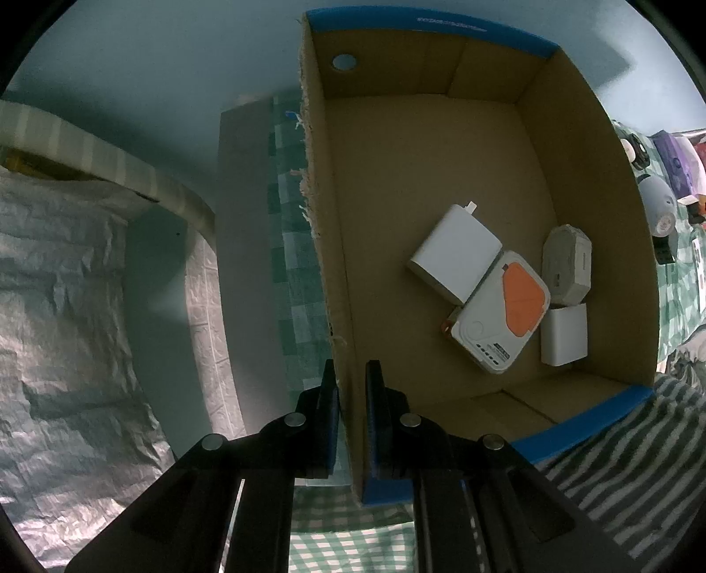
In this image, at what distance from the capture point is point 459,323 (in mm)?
182

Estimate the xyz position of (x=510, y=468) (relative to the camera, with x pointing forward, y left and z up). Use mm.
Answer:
(52, -43, -46)

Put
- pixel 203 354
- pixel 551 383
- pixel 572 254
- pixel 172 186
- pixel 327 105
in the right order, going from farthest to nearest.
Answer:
pixel 203 354, pixel 172 186, pixel 327 105, pixel 551 383, pixel 572 254

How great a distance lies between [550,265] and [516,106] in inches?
7.59

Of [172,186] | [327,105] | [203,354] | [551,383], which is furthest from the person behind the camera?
[203,354]

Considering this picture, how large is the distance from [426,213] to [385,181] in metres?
0.044

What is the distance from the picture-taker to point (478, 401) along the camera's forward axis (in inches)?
7.59

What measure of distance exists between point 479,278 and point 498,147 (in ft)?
0.486

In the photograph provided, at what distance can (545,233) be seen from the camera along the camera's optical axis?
206 mm

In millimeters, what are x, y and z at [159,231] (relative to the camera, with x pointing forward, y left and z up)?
(403, 363, 125)

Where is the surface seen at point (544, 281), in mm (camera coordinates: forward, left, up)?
(199, -175, 14)

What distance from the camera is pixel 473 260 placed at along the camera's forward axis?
0.593 ft

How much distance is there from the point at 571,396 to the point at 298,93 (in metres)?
0.378

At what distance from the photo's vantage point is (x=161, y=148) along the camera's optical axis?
25.5cm

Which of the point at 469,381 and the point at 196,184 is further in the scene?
the point at 196,184

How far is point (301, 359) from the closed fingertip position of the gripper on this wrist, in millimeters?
93

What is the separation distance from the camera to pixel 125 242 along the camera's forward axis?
262 mm

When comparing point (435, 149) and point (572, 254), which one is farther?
point (435, 149)

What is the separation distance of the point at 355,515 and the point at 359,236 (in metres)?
0.759

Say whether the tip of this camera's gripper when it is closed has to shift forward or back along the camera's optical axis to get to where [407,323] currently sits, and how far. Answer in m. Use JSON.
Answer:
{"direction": "forward", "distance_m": 0.079}

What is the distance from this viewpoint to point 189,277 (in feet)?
1.646

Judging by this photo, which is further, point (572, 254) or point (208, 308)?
point (208, 308)

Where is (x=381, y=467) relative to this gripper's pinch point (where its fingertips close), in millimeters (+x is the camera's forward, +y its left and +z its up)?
(-66, -8, -13)

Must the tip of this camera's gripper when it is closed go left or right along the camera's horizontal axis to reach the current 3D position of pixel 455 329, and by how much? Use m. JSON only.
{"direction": "right", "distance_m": 0.074}

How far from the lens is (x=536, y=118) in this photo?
0.186 m

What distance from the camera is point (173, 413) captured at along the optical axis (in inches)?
15.22

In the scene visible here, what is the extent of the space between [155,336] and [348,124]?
0.444m
